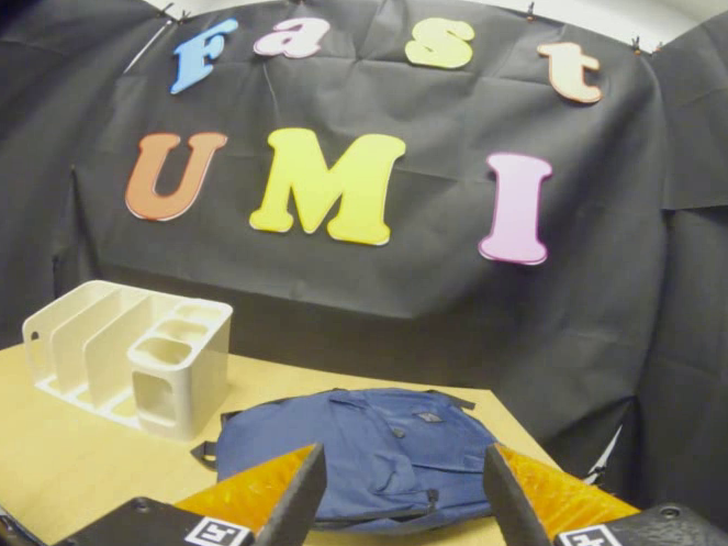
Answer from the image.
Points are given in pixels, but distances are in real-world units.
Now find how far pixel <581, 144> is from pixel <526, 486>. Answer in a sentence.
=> A string stretched from pixel <526, 486> to pixel <581, 144> would measure 885 mm.
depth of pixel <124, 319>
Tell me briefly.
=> The z-distance from the camera to pixel <124, 319> is 478 mm.
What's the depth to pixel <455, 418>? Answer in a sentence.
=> In this image, the depth of pixel <455, 418> is roughly 466 mm.
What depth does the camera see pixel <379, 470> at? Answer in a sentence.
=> The estimated depth of pixel <379, 470> from the camera is 293 mm.
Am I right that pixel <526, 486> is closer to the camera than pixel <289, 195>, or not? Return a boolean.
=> true
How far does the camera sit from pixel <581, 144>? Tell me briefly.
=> The z-distance from the camera to pixel <581, 144> is 685 mm.
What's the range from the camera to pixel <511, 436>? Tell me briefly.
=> In camera coordinates, pixel <511, 436> has a depth of 578 mm.
